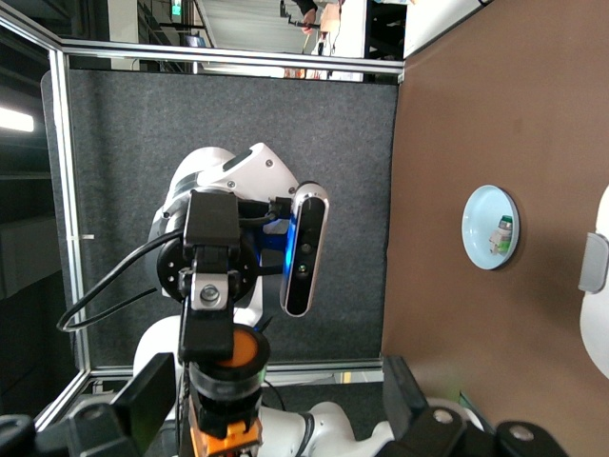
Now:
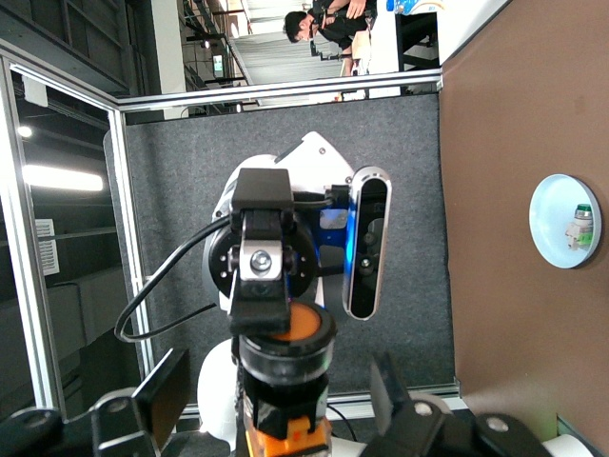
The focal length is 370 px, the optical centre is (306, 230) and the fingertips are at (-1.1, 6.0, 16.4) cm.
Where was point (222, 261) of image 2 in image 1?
[170, 267]
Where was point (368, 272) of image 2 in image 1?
[304, 276]
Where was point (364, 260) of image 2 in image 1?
[301, 266]
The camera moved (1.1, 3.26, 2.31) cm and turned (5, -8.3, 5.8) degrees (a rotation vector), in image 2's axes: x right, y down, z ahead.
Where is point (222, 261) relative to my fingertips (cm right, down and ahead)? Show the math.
Match in image 1: (170, 267)
Lens distortion: small
Without the rotation = (170, 267) rotated by (-5, 8.3, -5.8) degrees = (233, 308)
Parallax in y = 308 - 261 = 47 px
Pixels from centre = 308 - 230 = 78 px
Depth = (focal length * move down - pixels from centre * move ahead) / parallax = (370 * 3.26 - 78 * 2.31) / 47 = (1206.2 - 180.18) / 47 = 1026.02 / 47 = 21.8 cm
Right of the camera = (x - centre x) * depth / focal length = (222 - 306) * 21.8 / 370 = -4.9 cm
Down from the camera = (y - centre y) * depth / focal length = (261 - 230) * 21.8 / 370 = 1.8 cm
From the fingertips = (right, down, depth) - fingertips = (-4.9, 1.8, 21.8) - (-1.1, 6.0, 16.4) = (-3.8, -4.2, 5.4) cm
Between the fingers? no
